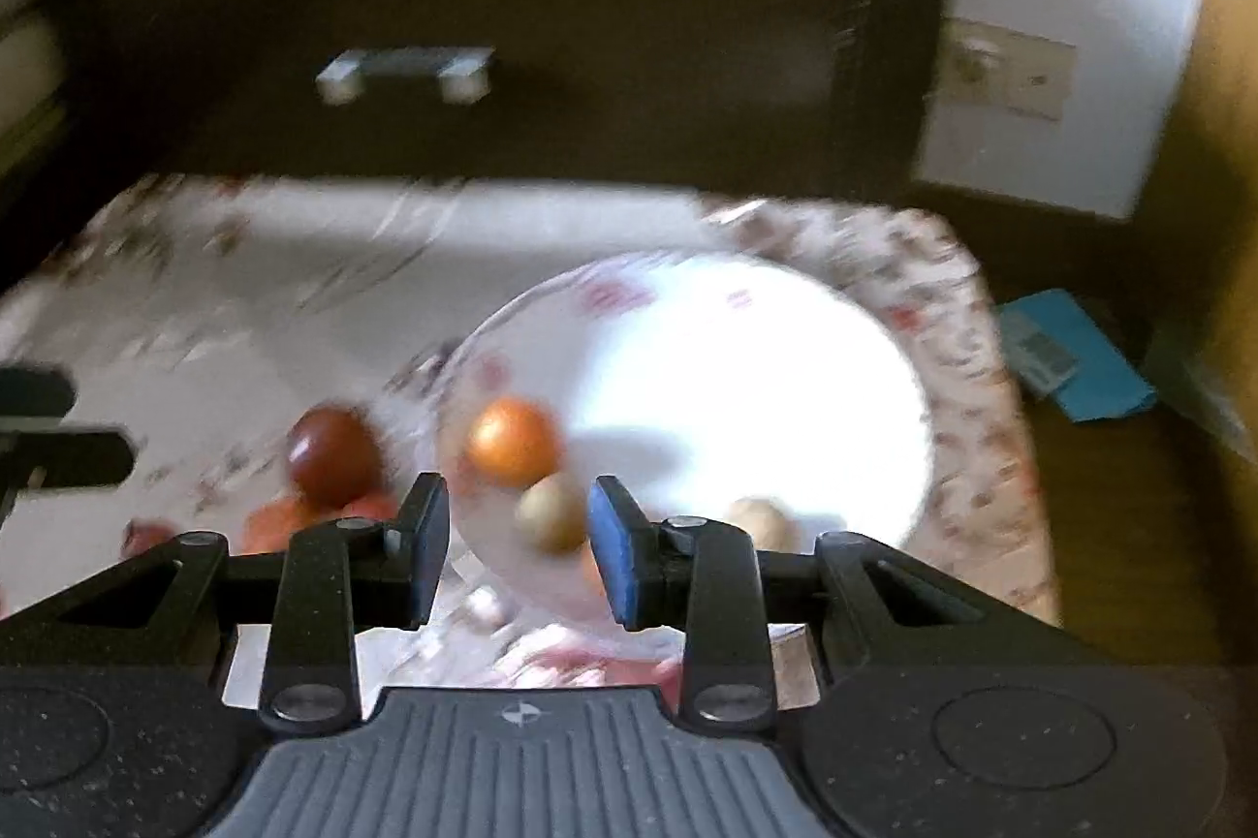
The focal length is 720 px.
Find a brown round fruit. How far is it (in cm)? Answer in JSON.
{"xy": [330, 450], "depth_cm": 24.3}
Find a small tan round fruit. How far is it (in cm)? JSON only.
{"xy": [550, 512], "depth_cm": 22.1}
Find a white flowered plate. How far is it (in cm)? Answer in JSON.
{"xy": [707, 380], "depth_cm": 27.6}
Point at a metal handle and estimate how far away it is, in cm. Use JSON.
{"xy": [459, 70], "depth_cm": 33.0}
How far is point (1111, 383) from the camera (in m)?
0.57
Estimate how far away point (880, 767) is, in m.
0.04
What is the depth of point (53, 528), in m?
0.26
